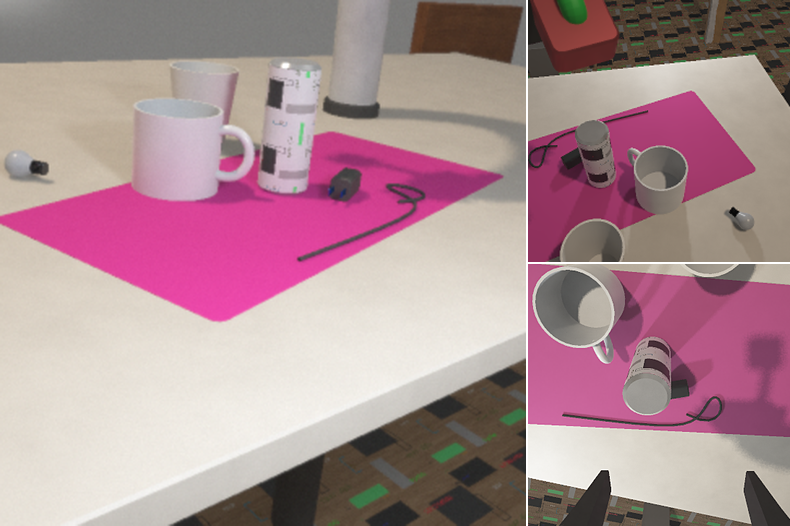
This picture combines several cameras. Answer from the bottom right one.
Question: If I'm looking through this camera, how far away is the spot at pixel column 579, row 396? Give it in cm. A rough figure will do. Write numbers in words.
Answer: Forty-five centimetres

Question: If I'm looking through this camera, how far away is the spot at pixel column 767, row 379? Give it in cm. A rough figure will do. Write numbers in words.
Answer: Forty-two centimetres

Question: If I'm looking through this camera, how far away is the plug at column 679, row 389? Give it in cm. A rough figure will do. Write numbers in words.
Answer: Forty-one centimetres

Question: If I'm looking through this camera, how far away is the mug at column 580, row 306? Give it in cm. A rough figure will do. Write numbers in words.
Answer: Thirty-seven centimetres

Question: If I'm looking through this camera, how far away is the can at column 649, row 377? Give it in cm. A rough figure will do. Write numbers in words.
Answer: Twenty-eight centimetres

